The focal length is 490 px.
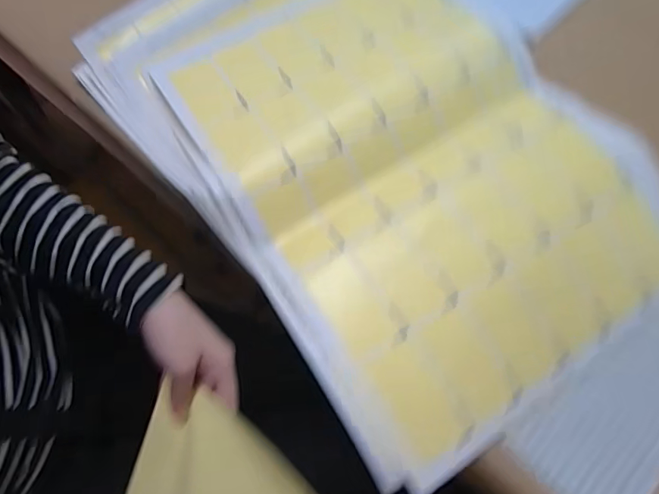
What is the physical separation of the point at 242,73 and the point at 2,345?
0.330 m

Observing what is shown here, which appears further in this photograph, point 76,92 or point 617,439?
point 76,92

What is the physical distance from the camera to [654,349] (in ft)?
1.443

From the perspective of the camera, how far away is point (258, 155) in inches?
17.01

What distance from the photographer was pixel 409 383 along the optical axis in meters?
0.386

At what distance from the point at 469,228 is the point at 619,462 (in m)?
0.199

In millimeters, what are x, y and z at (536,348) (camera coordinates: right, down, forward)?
(155, 76, 410)

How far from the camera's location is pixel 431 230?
42.6 centimetres

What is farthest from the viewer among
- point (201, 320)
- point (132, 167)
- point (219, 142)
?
point (132, 167)

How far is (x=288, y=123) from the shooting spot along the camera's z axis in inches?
17.39

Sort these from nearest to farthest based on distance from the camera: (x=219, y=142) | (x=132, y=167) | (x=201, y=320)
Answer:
(x=201, y=320)
(x=219, y=142)
(x=132, y=167)

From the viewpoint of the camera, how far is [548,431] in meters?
0.405

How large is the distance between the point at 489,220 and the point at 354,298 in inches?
5.21

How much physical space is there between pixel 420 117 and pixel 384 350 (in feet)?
0.689

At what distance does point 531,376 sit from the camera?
405 millimetres

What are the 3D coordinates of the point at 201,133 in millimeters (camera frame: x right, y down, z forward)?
(-120, -106, 433)

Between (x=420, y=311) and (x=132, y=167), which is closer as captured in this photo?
(x=420, y=311)

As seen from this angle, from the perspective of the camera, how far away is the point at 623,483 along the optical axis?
15.85 inches

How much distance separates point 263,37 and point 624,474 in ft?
1.550

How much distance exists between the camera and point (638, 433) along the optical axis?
0.416m

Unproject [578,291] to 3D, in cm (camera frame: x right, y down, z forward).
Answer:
(19.2, 3.3, 42.4)

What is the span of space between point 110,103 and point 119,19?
8.9 cm

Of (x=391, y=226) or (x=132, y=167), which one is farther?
(x=132, y=167)
